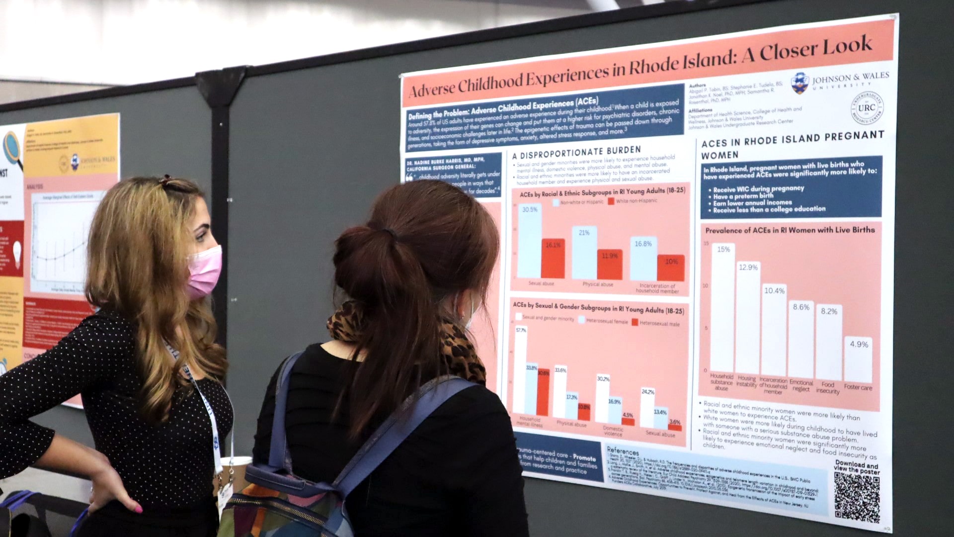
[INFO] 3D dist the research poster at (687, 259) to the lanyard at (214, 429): 97 centimetres.
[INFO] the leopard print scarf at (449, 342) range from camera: 143 centimetres.
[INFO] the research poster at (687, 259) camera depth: 196 centimetres.
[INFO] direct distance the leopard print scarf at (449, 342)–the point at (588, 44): 91 centimetres.
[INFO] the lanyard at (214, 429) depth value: 188 centimetres.
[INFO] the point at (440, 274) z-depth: 143 centimetres.
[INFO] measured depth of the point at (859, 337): 180 centimetres.
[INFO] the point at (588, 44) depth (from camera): 208 centimetres.
